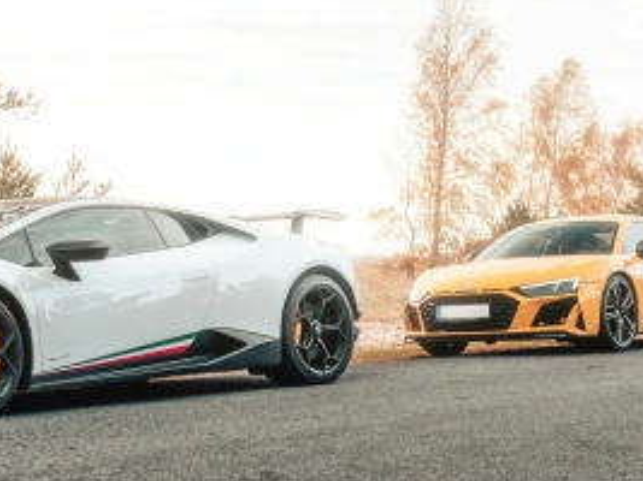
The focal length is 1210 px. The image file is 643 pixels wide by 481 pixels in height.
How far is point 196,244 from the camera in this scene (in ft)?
27.2

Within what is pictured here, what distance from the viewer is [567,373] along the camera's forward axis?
9175 millimetres

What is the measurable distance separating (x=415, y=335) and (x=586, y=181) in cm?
3443

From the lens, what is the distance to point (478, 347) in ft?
45.2

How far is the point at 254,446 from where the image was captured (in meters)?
5.57

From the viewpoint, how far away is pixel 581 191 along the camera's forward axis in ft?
148

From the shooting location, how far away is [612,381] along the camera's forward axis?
8435 millimetres

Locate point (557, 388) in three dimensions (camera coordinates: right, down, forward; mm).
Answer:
(1587, 994, 7983)

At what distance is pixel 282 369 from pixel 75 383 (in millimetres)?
1787

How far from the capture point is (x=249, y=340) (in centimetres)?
841

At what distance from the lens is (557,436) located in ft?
18.9

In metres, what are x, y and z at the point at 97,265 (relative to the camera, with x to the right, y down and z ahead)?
(-1.37, 0.16, 7.60)

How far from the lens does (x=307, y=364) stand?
8831 millimetres

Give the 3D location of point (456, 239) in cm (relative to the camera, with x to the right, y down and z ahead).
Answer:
(417, -2, 3685)

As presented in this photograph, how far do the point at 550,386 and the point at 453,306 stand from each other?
12.0 ft
